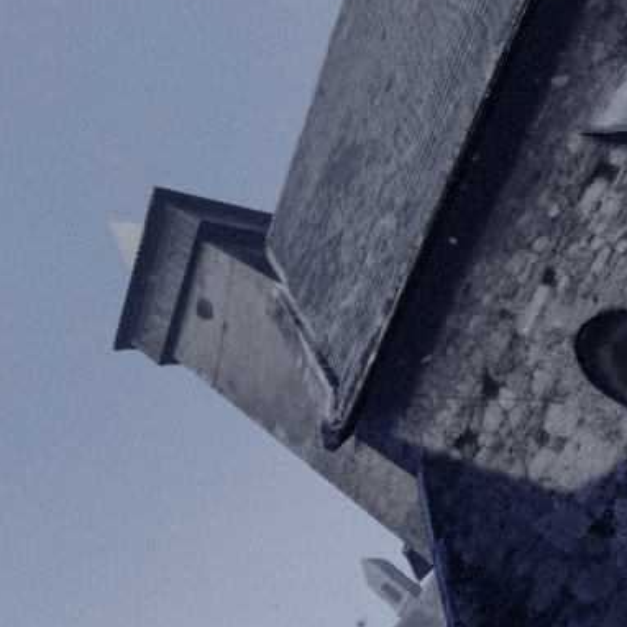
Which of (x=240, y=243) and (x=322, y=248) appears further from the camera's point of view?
(x=240, y=243)

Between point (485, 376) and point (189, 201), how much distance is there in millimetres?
9871

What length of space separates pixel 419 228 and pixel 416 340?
1.44 m

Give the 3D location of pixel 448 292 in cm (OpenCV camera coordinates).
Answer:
(155, -22, 624)

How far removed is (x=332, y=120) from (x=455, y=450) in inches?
280

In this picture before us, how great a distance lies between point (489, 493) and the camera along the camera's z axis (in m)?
5.87

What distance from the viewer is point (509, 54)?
5470 mm

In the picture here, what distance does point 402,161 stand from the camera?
7235 millimetres

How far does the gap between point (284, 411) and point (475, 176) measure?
21.2 ft

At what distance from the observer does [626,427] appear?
5.22m

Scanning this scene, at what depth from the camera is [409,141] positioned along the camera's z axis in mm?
7199

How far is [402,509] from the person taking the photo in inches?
365

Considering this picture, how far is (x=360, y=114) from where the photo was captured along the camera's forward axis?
9.23m

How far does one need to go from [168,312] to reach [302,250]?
4367 millimetres

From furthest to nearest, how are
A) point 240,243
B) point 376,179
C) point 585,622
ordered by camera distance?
point 240,243, point 376,179, point 585,622

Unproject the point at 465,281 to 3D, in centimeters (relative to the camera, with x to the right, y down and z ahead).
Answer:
(170, -35, 613)

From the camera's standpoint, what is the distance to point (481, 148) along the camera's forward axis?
6.03 m

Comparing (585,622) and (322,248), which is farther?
(322,248)

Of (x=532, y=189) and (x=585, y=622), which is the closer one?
(x=585, y=622)

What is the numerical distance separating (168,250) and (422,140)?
25.6 feet

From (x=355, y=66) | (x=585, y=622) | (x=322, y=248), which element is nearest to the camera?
(x=585, y=622)

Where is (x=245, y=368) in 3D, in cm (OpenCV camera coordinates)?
(-154, 124, 1157)

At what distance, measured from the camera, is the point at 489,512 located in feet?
18.8
